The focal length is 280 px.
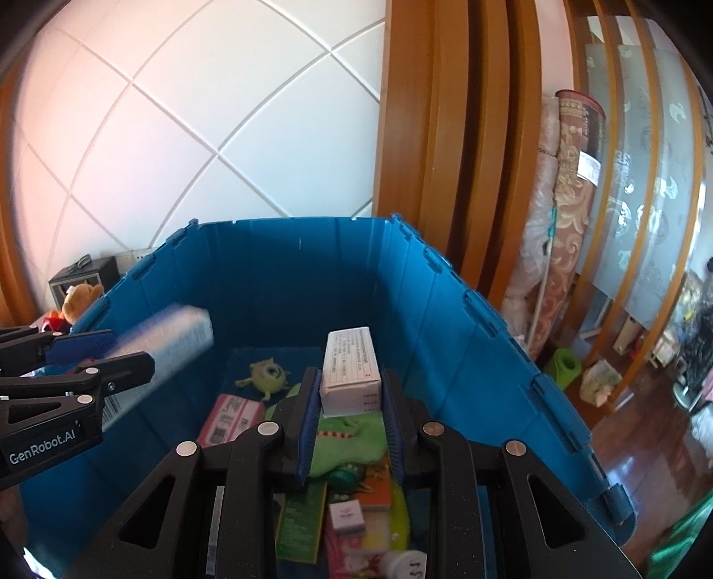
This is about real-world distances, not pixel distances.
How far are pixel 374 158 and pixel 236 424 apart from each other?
2.306 ft

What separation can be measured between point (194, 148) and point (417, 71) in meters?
0.601

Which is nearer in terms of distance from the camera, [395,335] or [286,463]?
[286,463]

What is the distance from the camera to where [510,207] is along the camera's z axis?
665 millimetres

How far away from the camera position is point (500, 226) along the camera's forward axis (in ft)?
2.348

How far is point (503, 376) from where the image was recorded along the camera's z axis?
0.182 meters

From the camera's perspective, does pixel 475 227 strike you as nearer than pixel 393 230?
No

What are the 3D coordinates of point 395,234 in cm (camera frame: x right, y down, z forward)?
(7.6, -11.8, 45.3)

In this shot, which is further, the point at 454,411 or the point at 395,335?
the point at 395,335

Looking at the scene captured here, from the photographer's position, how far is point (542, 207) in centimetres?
68.8

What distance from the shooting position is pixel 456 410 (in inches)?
9.37

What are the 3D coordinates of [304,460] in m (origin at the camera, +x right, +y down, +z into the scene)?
(-0.013, 0.045, 0.069)

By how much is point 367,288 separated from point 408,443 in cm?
48.9

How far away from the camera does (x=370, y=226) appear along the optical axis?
500 mm

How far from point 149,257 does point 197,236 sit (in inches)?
6.05

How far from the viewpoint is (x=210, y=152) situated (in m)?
0.583

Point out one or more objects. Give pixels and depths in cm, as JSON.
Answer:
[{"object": "green cloth", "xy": [352, 441], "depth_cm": 35.4}, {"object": "small white box", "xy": [352, 379], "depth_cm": 11.1}]

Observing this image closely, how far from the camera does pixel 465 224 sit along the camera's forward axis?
698 millimetres
